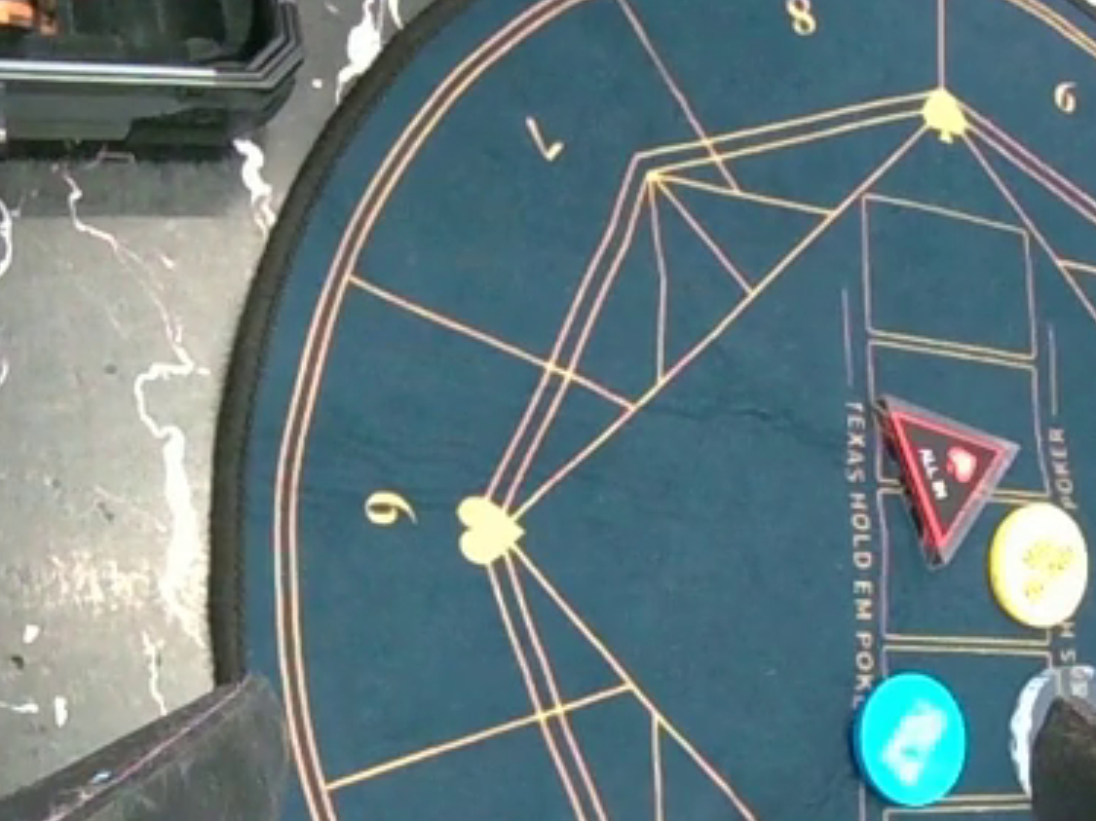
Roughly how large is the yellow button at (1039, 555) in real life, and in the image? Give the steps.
Real size ≈ 5.1 cm
Edges: (1039, 503), (1039, 626)
Apparent size = 626 - 503 = 123 px
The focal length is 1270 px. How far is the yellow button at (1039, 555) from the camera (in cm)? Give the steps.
Distance = focal length × real size / apparent size = 1270 × 5.1 / 123 = 52.7 cm
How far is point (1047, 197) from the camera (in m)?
0.571
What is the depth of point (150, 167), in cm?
39.8
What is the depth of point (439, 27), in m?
0.443
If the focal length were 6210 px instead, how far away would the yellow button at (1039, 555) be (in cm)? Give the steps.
Distance = focal length × real size / apparent size = 6210 × 5.1 / 123 = 257.5 cm
